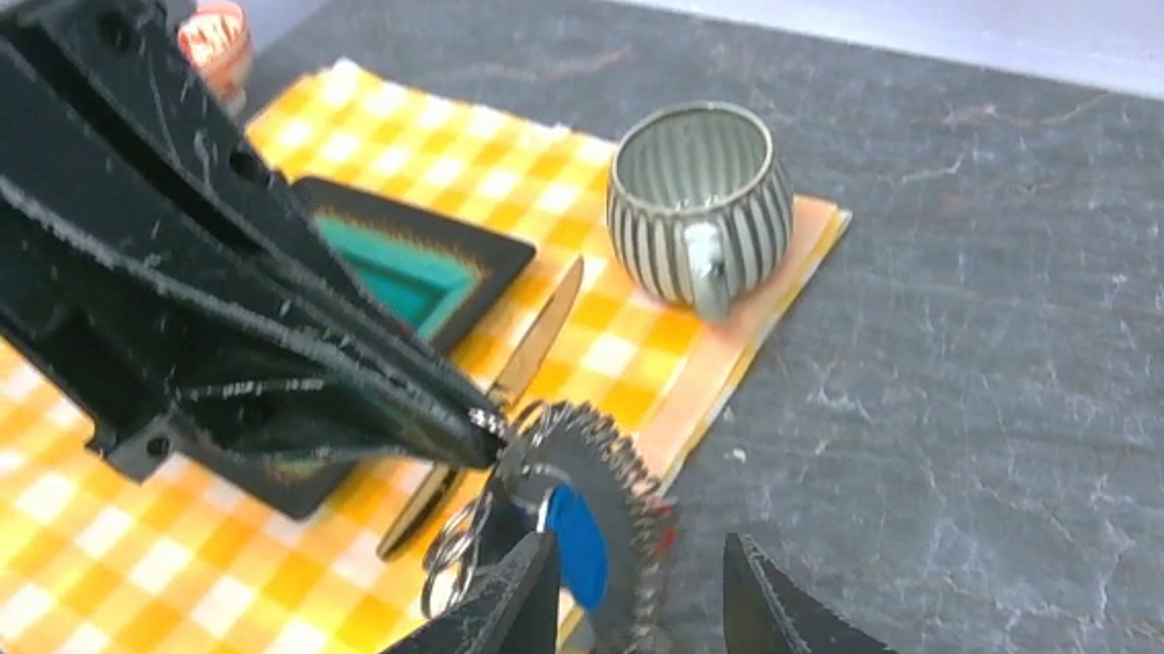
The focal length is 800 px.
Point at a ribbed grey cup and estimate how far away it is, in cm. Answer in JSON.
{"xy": [681, 234], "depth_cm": 39.4}
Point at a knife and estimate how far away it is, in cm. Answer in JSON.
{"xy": [513, 382], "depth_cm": 44.0}
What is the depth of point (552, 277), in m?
0.482
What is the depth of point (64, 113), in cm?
15.1
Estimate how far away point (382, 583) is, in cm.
38.2
